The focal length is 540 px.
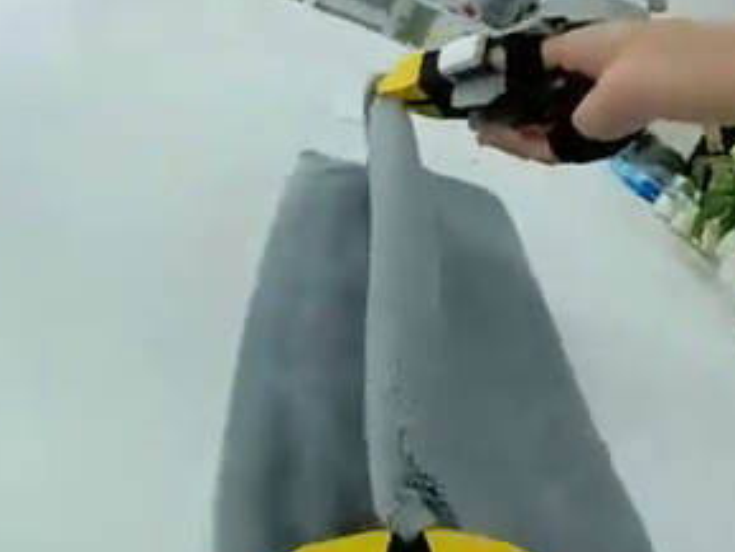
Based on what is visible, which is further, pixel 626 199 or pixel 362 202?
pixel 626 199

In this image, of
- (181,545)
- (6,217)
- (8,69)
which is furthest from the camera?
(8,69)

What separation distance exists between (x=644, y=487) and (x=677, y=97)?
223 millimetres

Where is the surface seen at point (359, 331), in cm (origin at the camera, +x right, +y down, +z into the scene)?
(-0.4, 3.0, 28.6)

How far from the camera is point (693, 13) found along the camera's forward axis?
266.5cm

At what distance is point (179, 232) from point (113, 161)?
7.9cm

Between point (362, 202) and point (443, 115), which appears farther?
point (362, 202)

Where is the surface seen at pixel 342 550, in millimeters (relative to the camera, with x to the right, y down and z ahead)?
(-6, 53, 95)

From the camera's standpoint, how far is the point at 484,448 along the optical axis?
22.7 centimetres

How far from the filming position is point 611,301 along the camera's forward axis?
47.0cm

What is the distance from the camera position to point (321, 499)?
0.641 ft

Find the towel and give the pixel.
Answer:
[398, 326]

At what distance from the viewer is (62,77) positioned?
1.211 ft

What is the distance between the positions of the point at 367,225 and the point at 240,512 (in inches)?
9.40

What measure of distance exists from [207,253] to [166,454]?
127 millimetres

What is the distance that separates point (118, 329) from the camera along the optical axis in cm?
21.9

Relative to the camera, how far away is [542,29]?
0.280 meters

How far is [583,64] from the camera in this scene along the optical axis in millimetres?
262
